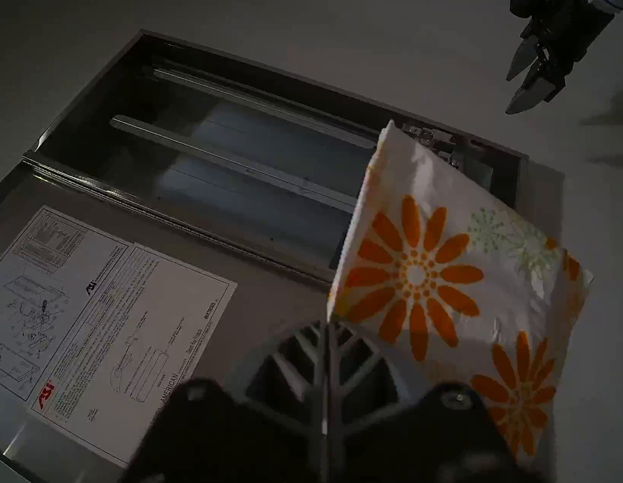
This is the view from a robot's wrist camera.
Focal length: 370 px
What depth does the camera see the spot at [31, 355] at?
(A) 351 mm
(B) 708 mm
(C) 1429 mm
(D) 2882 mm

A

please estimate depth for the spot at [433, 458]
(A) 134 mm
(B) 62 mm

B

In the actual world, the spot at [31, 355] is how far from the spot at [468, 419]?
(A) 922 mm
(B) 631 mm
(C) 432 mm

C

As seen in the photo, which lies farther from the camera: the spot at [240, 267] or the spot at [468, 419]?
(A) the spot at [240, 267]
(B) the spot at [468, 419]

A

Work out how far the spot at [617, 148] is from the spot at [13, 381].
(A) 532 mm
(B) 1778 mm
(C) 291 mm
(D) 973 mm

D

